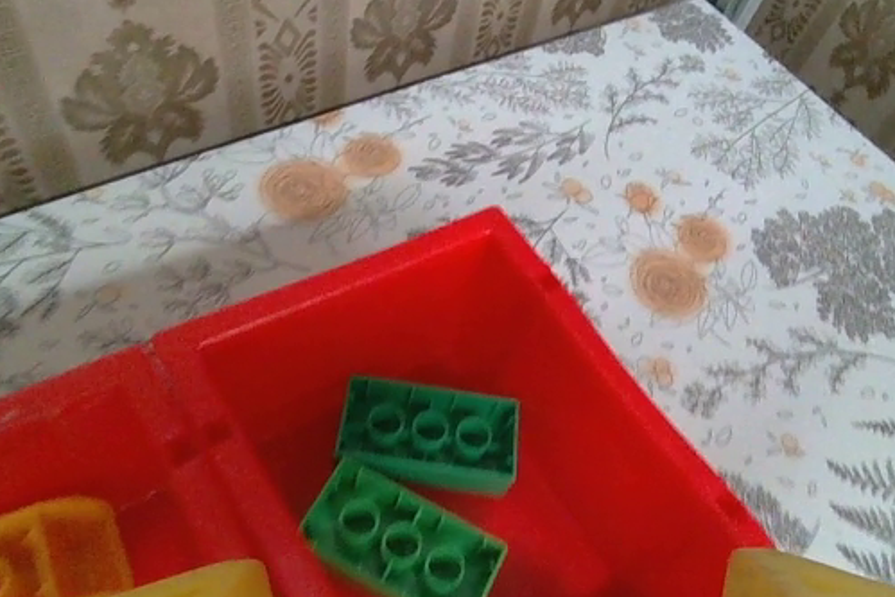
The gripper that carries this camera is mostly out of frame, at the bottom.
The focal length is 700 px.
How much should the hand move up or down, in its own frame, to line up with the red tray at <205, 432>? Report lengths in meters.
0.029 meters down
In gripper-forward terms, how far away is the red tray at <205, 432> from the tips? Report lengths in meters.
about 0.080 meters
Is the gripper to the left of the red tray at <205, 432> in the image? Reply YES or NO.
NO
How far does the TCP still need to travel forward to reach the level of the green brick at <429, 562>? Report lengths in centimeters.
about 10.2 centimeters
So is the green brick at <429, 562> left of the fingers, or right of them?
left
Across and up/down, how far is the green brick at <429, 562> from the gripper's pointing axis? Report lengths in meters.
0.020 meters left, 0.093 meters down
